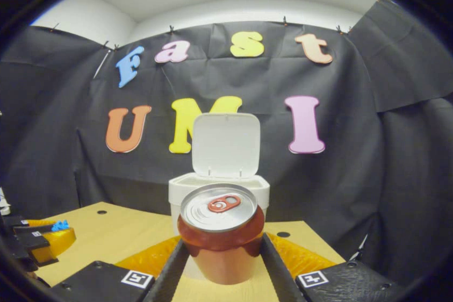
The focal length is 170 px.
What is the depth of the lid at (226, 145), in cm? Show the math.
Physical span ≈ 18.5 cm
Opposite edges: (192, 145), (259, 145)
Apparent span = 259 - 192 = 67 px
Distance = focal length · physical span / apparent span = 170 · 18.5 / 67 = 46.9 cm
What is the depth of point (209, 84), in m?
0.766
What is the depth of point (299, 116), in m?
0.667
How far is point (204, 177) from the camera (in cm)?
46.5
